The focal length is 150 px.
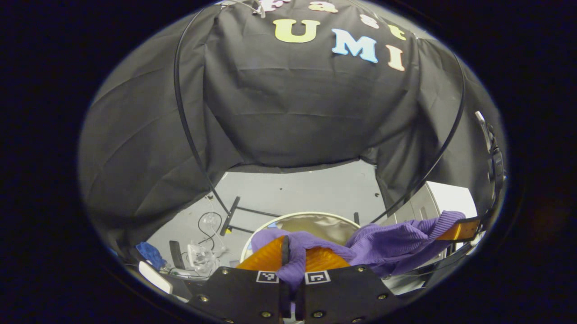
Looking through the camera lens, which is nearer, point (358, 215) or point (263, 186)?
point (358, 215)

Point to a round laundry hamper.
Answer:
(320, 226)

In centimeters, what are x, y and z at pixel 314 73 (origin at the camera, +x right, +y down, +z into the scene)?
(16.0, -61.6, 68.4)

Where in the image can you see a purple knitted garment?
(396, 243)

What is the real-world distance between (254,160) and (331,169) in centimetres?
60.4

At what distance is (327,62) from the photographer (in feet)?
2.044

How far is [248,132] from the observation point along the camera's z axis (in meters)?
0.944

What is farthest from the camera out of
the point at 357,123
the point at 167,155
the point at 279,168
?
the point at 279,168

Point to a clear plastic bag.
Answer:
(200, 256)

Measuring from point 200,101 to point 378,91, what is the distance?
1173 mm

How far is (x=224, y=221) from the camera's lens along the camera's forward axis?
0.806m

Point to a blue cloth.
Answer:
(151,254)

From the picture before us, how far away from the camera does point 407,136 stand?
0.856m

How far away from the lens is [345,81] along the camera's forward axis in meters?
0.686

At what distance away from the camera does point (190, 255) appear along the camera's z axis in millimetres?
531

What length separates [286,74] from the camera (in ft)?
2.299

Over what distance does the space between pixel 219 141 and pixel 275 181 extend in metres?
0.536

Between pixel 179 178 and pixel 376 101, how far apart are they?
144.9 cm

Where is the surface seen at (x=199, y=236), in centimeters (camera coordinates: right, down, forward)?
(-58.5, 53.9, 70.8)

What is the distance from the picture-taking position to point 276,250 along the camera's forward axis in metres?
0.107
